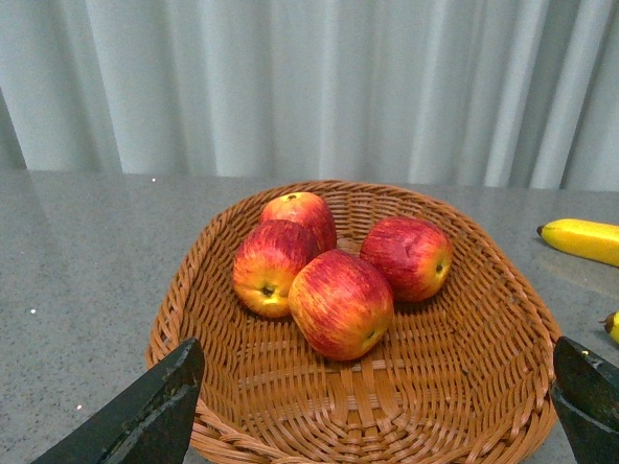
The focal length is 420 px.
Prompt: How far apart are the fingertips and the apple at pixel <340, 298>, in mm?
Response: 157

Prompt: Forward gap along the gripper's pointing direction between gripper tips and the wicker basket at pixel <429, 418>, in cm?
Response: 9.0

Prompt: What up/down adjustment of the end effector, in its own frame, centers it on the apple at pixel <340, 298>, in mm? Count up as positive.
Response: -82

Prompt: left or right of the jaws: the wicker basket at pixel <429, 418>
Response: right

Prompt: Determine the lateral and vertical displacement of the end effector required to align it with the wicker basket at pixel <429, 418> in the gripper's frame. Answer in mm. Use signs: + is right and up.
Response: (48, -139)

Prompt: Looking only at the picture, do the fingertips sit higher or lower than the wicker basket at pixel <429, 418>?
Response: higher

